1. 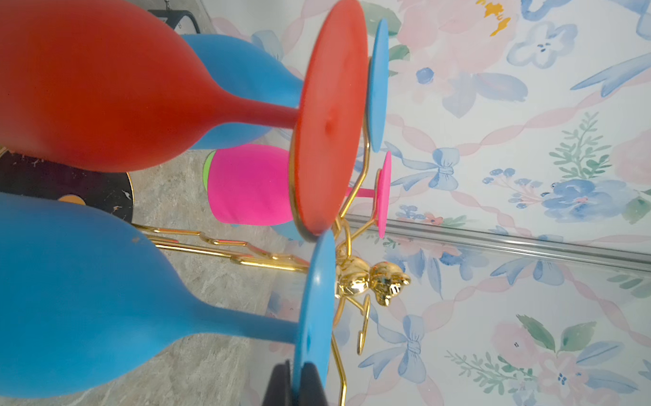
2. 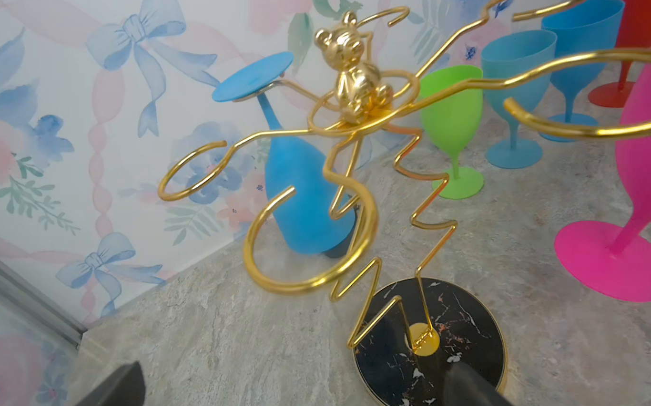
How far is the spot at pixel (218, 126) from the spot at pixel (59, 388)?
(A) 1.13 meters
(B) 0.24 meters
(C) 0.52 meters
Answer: C
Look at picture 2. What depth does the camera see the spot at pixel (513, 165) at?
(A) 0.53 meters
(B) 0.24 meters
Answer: A
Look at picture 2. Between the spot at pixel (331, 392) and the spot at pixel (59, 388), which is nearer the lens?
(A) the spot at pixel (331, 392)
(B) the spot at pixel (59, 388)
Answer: A
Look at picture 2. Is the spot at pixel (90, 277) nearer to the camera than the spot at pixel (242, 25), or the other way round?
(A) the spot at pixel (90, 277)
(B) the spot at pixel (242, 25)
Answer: B
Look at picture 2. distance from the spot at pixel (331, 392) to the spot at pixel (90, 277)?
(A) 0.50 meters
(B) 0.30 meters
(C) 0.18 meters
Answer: A
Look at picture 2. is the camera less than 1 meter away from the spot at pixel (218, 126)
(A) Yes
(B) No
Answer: A
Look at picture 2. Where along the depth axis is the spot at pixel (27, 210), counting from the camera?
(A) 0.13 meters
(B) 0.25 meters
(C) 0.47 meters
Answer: C
